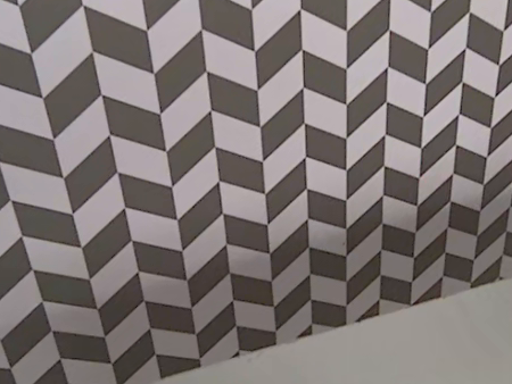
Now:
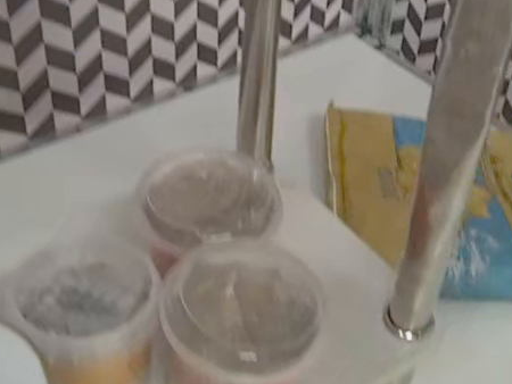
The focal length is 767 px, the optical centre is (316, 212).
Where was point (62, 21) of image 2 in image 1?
out of view
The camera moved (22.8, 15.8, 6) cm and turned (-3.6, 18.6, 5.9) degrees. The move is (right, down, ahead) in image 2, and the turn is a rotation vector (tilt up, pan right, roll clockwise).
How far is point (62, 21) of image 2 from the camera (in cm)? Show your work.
Match in image 1: out of view, so can't triangulate
Depth by eye ≈ 61.2 cm
